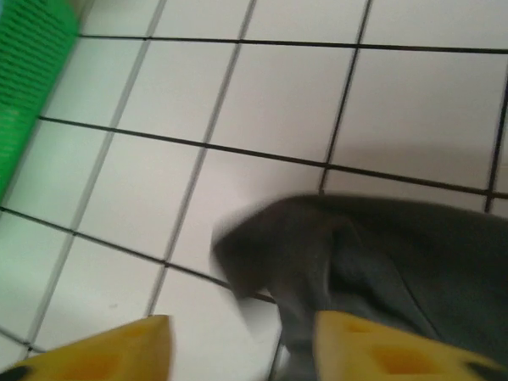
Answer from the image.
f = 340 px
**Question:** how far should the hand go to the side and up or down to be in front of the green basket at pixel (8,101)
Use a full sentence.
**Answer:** The lateral and vertical move bringing the gripper in line with the green basket at pixel (8,101) is 0.209 m left and 0.024 m up.

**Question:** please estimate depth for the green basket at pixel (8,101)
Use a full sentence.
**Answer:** The z-distance from the camera to the green basket at pixel (8,101) is 0.299 m.

